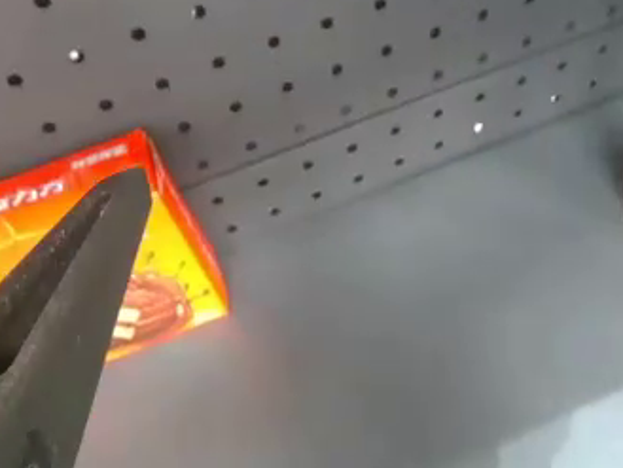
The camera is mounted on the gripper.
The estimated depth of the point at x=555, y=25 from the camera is 29.8 cm.
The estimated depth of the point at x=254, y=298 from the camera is 31.8 cm.
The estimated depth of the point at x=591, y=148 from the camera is 34.1 cm.
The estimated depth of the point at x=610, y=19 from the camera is 30.6 cm.
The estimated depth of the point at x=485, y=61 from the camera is 30.0 cm.
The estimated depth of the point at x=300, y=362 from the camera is 29.5 cm.
